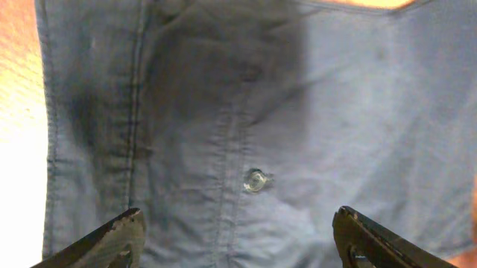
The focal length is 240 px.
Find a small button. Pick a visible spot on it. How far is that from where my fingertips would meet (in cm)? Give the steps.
Where the fingertips would meet: pixel (238, 219), depth ≈ 9.5 cm
Small button: pixel (257, 179), depth ≈ 19.2 cm
Ahead = object depth - fingertip depth = 19.2 - 9.5 = 9.7 cm
Right of the fingertips ≈ 1.4 cm
Down from the fingertips ≈ 0.2 cm
Total distance = √(ahead² + right² + down²) = √(9.7² + 1.4² + 0.2²) = 9.8 cm
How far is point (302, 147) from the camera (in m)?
0.206
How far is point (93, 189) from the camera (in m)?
0.142
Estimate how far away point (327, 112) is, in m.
0.212
